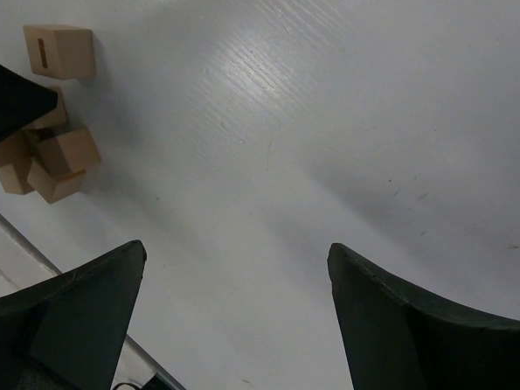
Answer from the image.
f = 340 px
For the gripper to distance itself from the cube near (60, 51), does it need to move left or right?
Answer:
right
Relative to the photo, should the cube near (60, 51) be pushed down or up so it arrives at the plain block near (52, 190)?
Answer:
down
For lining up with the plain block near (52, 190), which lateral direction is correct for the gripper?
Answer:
left
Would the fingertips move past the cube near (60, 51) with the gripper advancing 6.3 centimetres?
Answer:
nope
